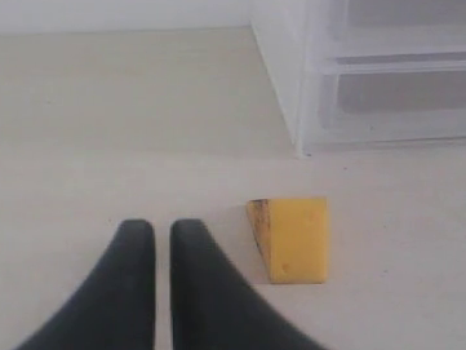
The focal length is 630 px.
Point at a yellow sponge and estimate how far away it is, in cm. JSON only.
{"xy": [291, 239], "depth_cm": 35.9}
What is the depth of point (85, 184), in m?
0.46
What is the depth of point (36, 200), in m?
0.44
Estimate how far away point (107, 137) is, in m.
0.51
